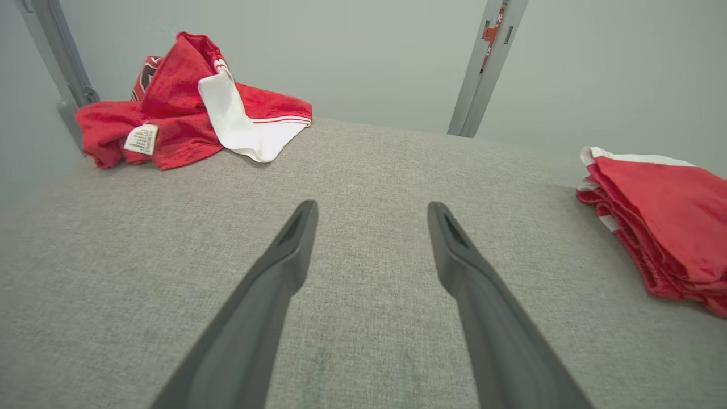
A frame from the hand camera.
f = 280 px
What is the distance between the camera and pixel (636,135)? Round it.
68 cm
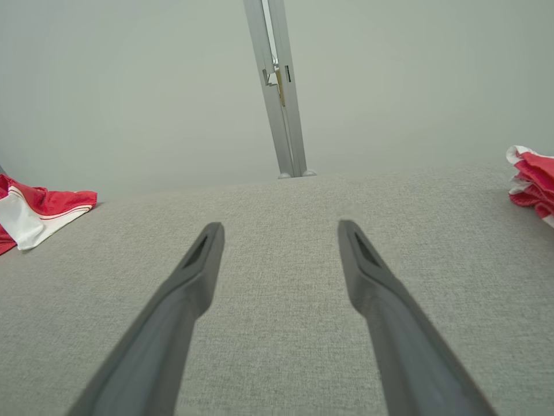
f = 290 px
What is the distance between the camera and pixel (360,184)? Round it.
40 cm
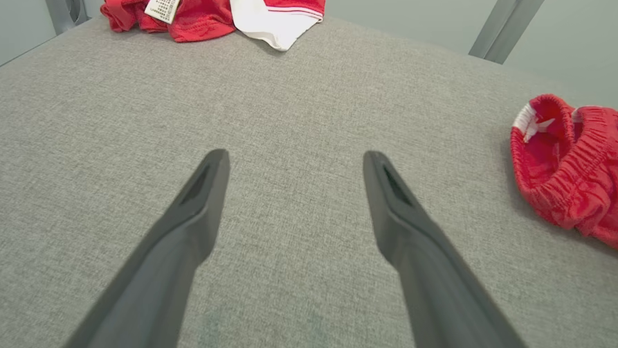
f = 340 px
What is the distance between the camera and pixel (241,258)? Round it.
18 cm
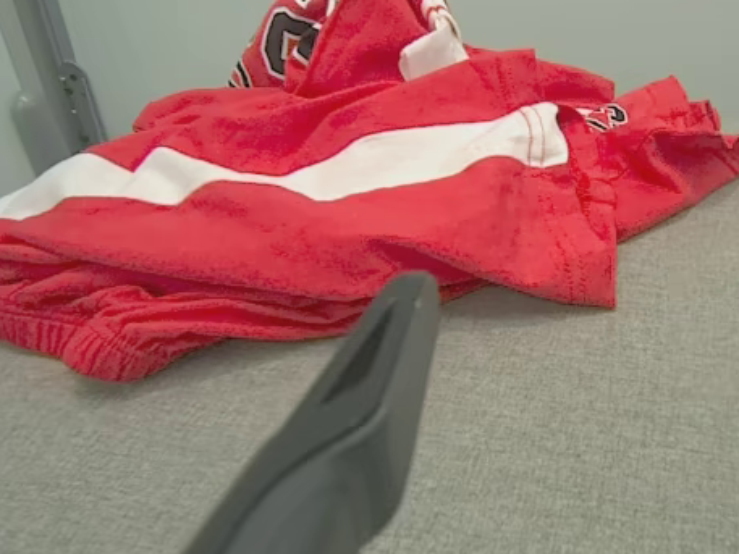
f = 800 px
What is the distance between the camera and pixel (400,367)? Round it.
9 cm
